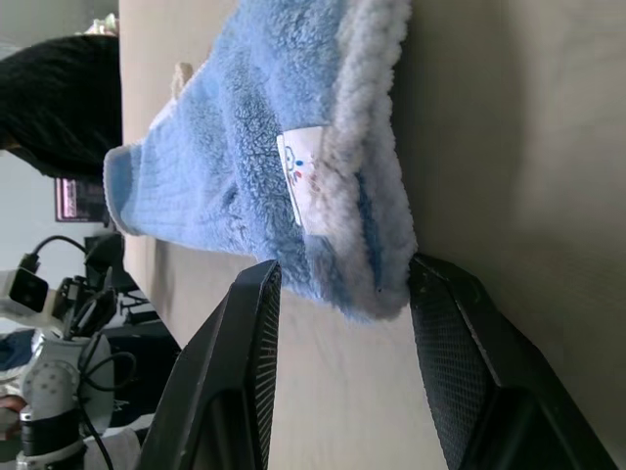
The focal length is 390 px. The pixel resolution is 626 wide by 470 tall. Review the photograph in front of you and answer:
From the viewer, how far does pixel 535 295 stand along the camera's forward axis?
0.081m

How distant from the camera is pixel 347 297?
0.090 meters

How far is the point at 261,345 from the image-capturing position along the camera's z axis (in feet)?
0.218

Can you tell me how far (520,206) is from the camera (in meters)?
0.082

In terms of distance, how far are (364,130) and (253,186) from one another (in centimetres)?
4.6

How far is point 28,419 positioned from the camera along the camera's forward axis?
421mm

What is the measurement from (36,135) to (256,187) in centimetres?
107.5

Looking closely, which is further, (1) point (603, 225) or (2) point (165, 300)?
(2) point (165, 300)

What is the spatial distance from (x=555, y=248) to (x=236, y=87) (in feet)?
0.328

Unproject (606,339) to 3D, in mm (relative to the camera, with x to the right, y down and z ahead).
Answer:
(56, 19, 71)

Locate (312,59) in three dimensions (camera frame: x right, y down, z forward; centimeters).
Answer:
(0.1, -4.1, 9.0)

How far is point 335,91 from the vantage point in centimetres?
8.5

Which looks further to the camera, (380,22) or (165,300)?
(165,300)

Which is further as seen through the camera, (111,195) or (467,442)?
(111,195)

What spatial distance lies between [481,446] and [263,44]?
108mm

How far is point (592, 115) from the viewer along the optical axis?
0.229 feet

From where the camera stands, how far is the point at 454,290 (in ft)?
0.236
